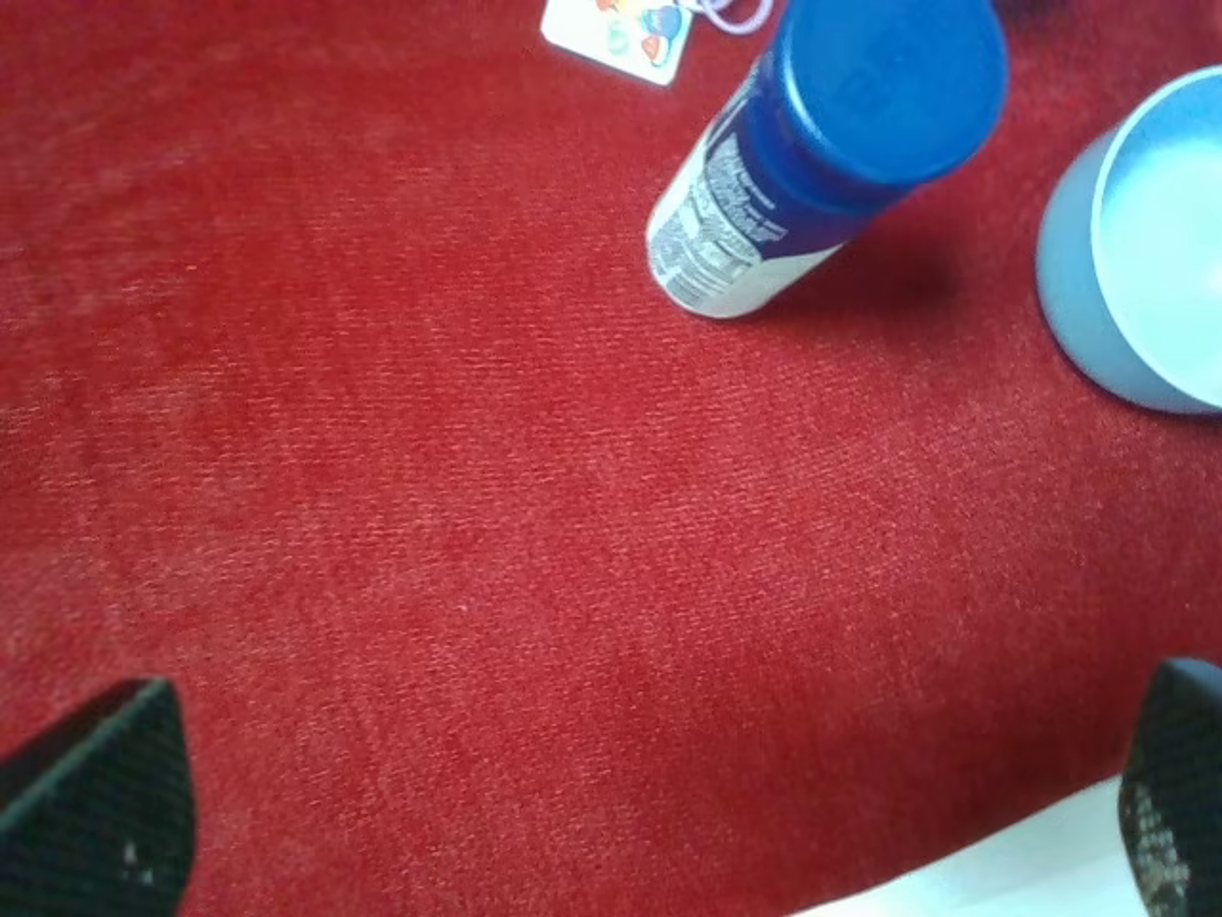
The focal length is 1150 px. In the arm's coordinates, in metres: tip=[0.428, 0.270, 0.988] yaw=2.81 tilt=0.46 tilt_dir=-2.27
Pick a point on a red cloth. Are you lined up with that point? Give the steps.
Red cloth: at (554, 593)
Spot straight below the gripper: (487, 570)
Offset right in the picture ~ 0.023 m
Offset up in the picture ~ -0.009 m
Picture right, in the arm's axes = (cos(yaw), sin(yaw)) = (cos(2.81), sin(2.81)) = (-0.946, 0.326)
Picture up, in the arm's axes = (-sin(yaw), cos(yaw)) = (-0.326, -0.946)
Move = offset right * picture right + offset up * picture up = 0.023 * (-0.946, 0.326) + (-0.009) * (-0.326, -0.946) = (-0.019, 0.016) m
Goal = tip + move = (0.428, 0.270) + (-0.019, 0.016) = (0.409, 0.286) m
Length of the move = sqrt((-0.019)**2 + 0.016**2) = 0.025 m
Lined up (within 0.02 m)? 0.025 >= 0.02, so no
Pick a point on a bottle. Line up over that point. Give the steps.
Bottle: at (871, 96)
Spot straight below the gripper: (487, 570)
Offset right in the picture ~ 0.067 m
Offset up in the picture ~ 0.107 m
Picture right, in the arm's axes = (cos(yaw), sin(yaw)) = (cos(2.81), sin(2.81)) = (-0.946, 0.326)
Picture up, in the arm's axes = (-sin(yaw), cos(yaw)) = (-0.326, -0.946)
Move = offset right * picture right + offset up * picture up = 0.067 * (-0.946, 0.326) + 0.107 * (-0.326, -0.946) = (-0.098, -0.079) m
Goal = tip + move = (0.428, 0.270) + (-0.098, -0.079) = (0.330, 0.191) m
Length of the move = sqrt((-0.098)**2 + (-0.079)**2) = 0.126 m
Lined up to begin with (within 0.02 m)? 0.126 >= 0.02, so no
